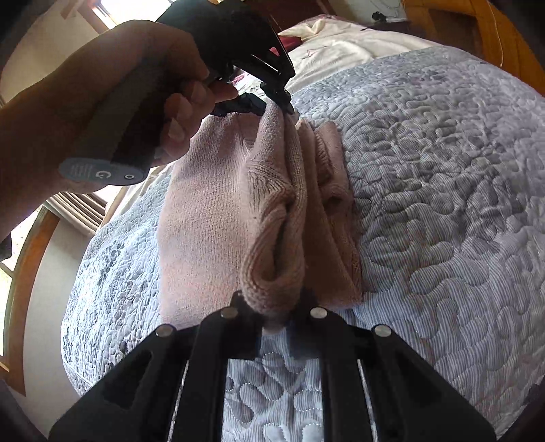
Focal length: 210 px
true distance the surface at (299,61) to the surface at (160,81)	0.786m
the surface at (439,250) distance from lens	0.117m
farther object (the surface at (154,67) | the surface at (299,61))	the surface at (299,61)
